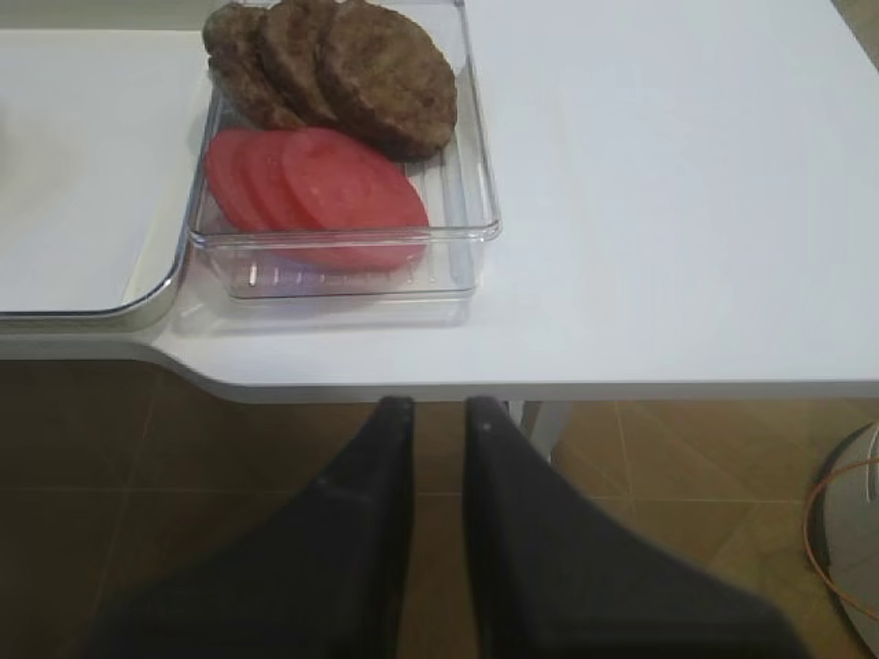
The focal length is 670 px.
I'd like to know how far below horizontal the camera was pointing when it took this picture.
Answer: 56 deg
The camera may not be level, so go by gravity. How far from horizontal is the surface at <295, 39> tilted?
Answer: 26 deg
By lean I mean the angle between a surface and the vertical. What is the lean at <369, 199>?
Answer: 61 deg
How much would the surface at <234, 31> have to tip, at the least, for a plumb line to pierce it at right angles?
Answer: 25 deg
